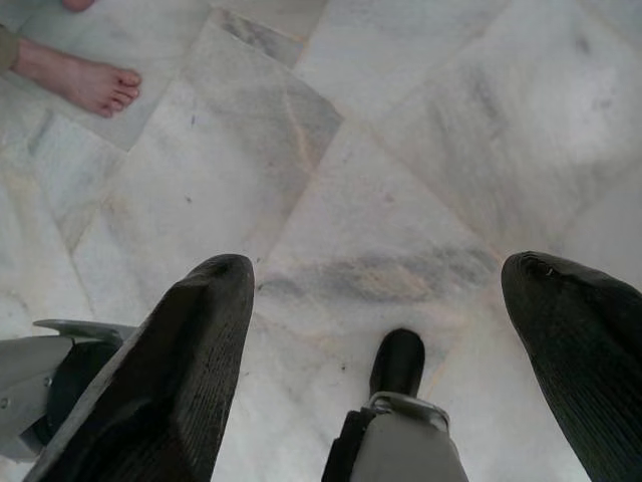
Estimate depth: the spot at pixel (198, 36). 0.758 metres
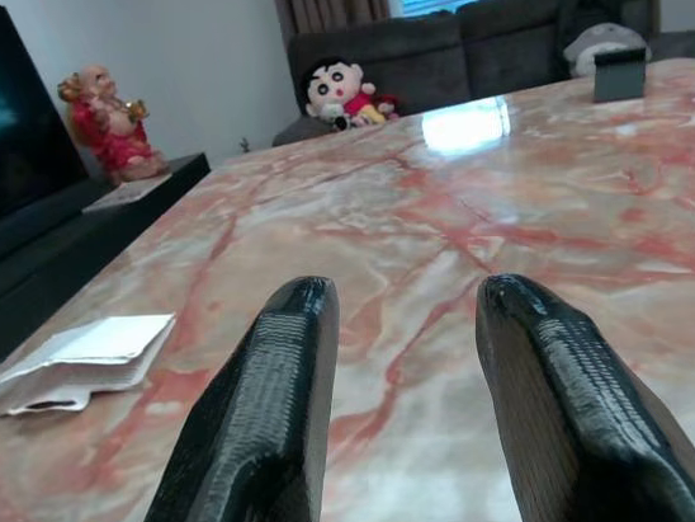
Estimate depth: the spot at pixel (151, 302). 0.476 metres
